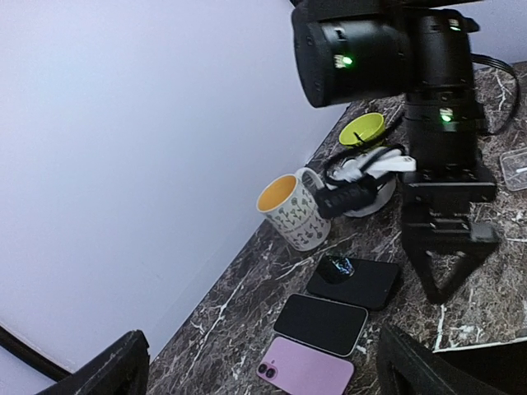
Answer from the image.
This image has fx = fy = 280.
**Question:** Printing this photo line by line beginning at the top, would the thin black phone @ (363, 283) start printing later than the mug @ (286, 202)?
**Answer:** yes

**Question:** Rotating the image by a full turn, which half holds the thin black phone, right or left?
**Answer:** right

